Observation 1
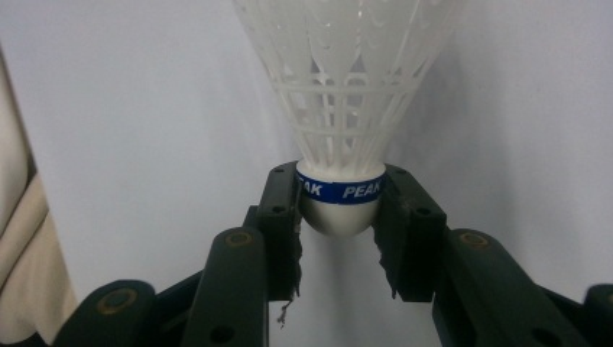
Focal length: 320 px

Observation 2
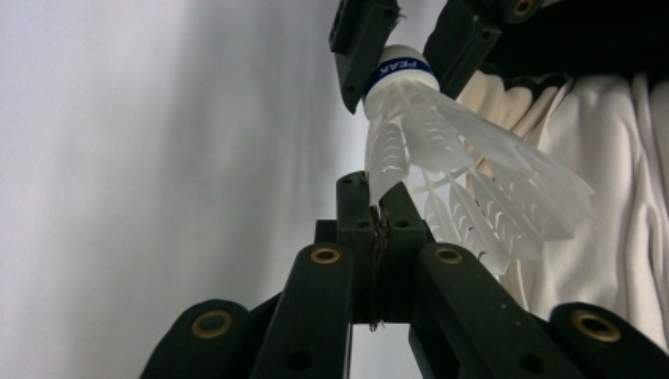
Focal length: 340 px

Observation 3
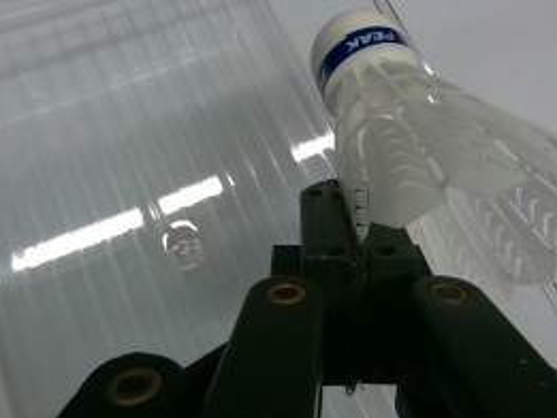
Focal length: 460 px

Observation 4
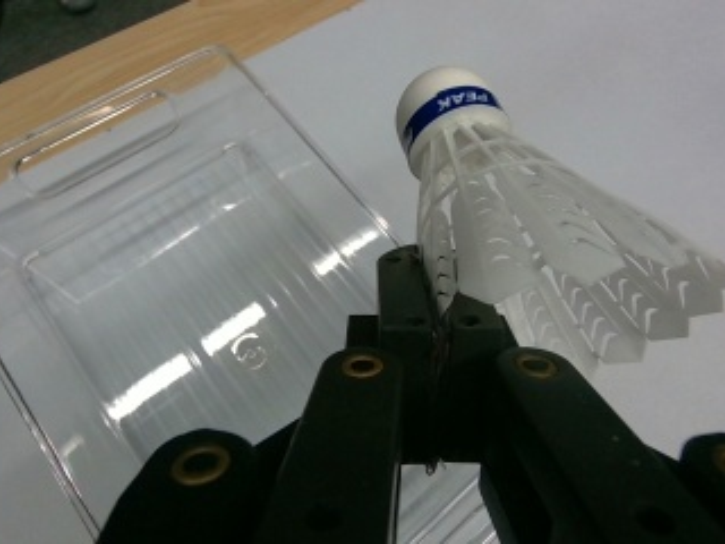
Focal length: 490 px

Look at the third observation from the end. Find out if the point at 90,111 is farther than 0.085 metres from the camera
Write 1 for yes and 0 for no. 1
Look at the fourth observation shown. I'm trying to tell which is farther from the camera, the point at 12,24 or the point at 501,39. Measured from the camera, the farther of the point at 12,24 and the point at 501,39 is the point at 12,24.
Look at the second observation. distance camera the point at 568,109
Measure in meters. The distance between the lens and the point at 568,109 is 0.289 metres.
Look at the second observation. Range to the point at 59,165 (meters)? The estimated depth of the point at 59,165 from the camera is 0.175 metres.
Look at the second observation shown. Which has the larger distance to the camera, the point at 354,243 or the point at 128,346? Ranking the point at 354,243 and the point at 128,346 by depth, the farther comes out as the point at 128,346.
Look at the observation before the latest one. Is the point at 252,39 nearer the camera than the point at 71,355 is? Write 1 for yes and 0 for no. 0
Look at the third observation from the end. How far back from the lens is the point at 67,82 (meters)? The point at 67,82 sits 0.185 metres from the camera.
